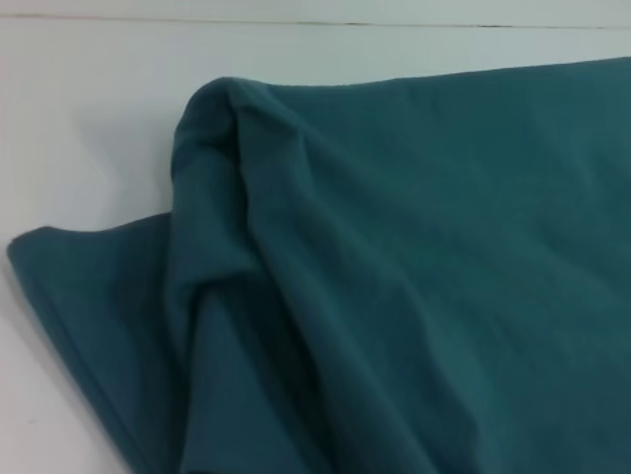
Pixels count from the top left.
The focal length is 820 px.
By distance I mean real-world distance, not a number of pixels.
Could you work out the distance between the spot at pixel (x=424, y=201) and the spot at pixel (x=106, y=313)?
14.2 cm
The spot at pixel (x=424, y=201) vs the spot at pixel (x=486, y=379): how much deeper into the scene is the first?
4.8 cm
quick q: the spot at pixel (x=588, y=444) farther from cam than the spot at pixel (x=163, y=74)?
no
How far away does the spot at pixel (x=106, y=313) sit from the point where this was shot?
24.9 cm
